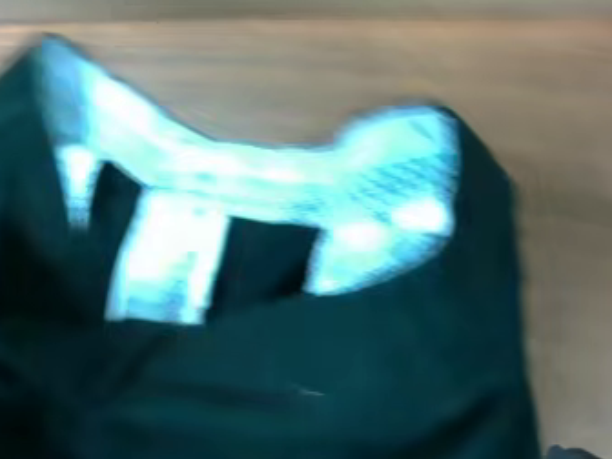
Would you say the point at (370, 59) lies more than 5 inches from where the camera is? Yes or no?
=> yes
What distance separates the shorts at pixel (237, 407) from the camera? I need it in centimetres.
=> about 30.2 centimetres
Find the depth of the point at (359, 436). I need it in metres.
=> about 0.281 metres
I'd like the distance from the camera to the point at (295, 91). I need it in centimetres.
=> about 33.1 centimetres
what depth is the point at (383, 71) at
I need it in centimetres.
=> about 31.9 centimetres
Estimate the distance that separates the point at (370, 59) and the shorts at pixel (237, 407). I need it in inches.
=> about 7.8 inches
